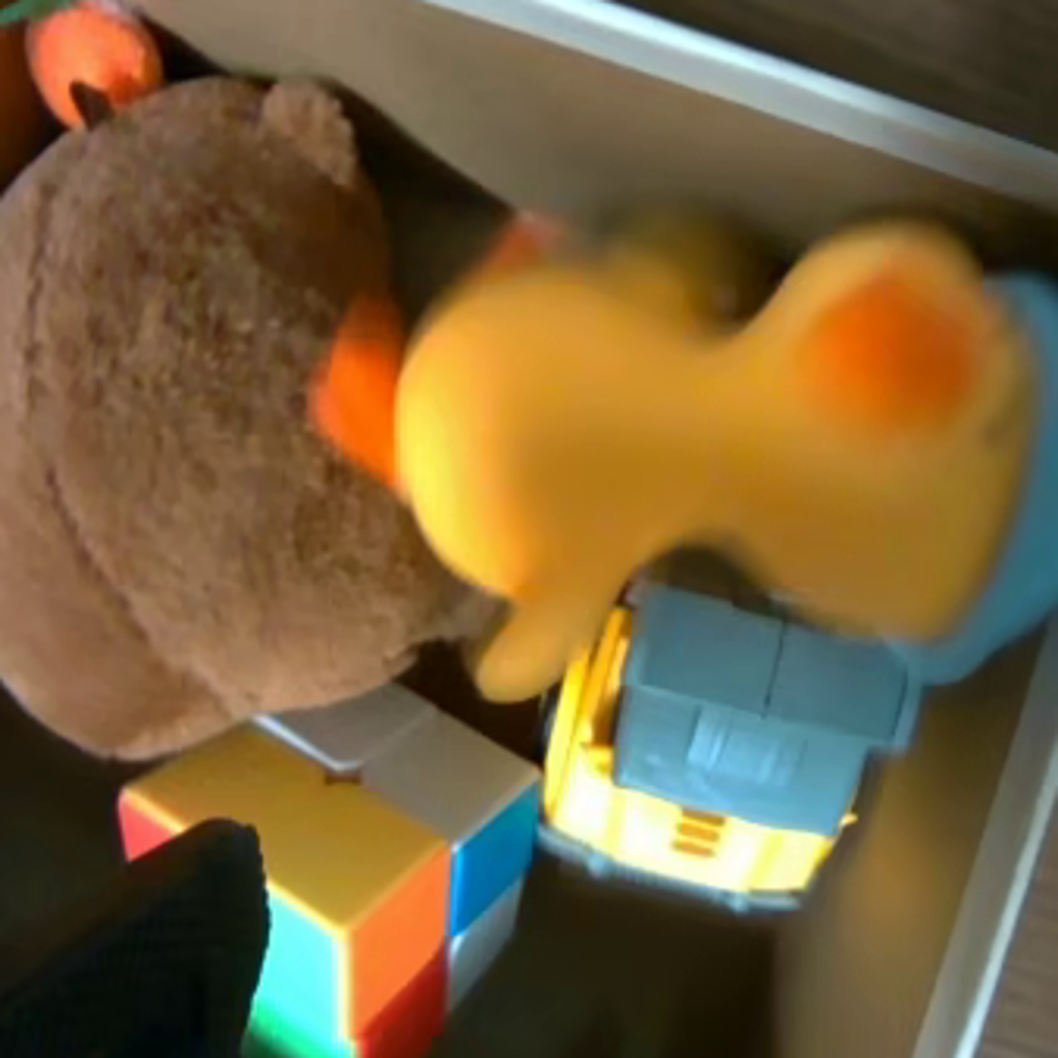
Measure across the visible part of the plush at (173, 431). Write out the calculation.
Real size ≈ 9.1 cm
Opposite edges: (93, 131), (249, 714)
Size in pixels = sqrt((249 - 93)^2 + (714 - 131)^2) = 604 px
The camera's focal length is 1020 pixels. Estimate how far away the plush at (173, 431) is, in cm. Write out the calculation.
Depth = focal length * real size / size in pixels = 1020 * 9.1 / 604 = 15.4 cm
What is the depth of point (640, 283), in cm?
14.3
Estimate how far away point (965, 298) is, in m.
0.129
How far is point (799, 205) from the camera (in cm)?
15.3
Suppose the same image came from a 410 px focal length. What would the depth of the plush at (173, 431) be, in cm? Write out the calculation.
Depth = focal length * real size / size in pixels = 410 * 9.1 / 604 = 6.2 cm
